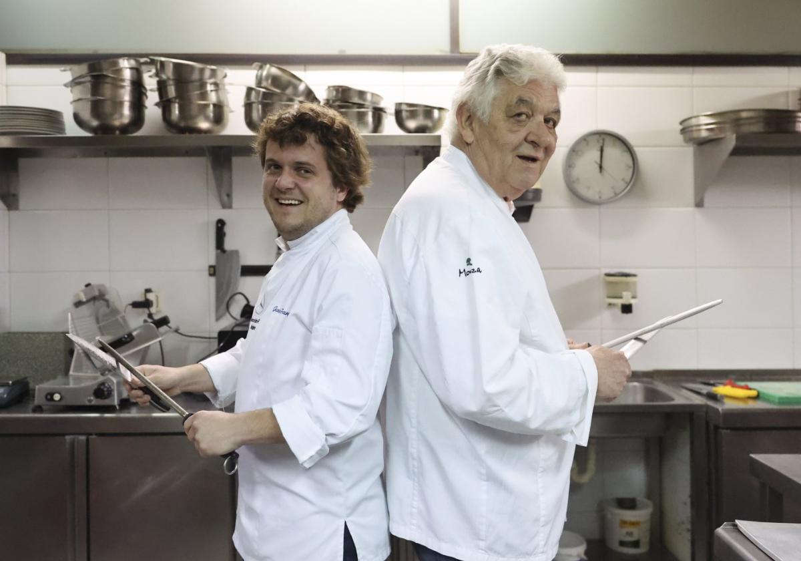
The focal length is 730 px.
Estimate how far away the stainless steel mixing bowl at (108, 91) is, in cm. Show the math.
Edge pixels: (69, 88), (146, 90)
Actual size ≈ 26.0 cm
Size in the image = √((146 − 69)² + (90 − 88)²) = 77 px
Distance from the camera = focal length × actual size ÷ size in the image = 730 × 26.0 ÷ 77 = 246.5 cm
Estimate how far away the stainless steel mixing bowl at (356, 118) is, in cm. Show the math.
Edge pixels: (332, 108), (384, 109)
Actual size ≈ 18.1 cm
Size in the image = √((384 − 332)² + (109 − 108)²) = 52 px
Distance from the camera = focal length × actual size ÷ size in the image = 730 × 18.1 ÷ 52 = 254.1 cm
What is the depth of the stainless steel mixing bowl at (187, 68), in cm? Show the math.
Edge pixels: (154, 67), (225, 73)
Actual size ≈ 24.0 cm
Size in the image = √((225 − 154)² + (73 − 67)²) = 71 px
Distance from the camera = focal length × actual size ÷ size in the image = 730 × 24.0 ÷ 71 = 246.8 cm
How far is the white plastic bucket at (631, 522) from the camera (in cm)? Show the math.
Edge pixels: (628, 497), (628, 554)
Actual size ≈ 20.9 cm
Size in the image = 554 − 497 = 57 px
Distance from the camera = focal length × actual size ÷ size in the image = 730 × 20.9 ÷ 57 = 267.7 cm
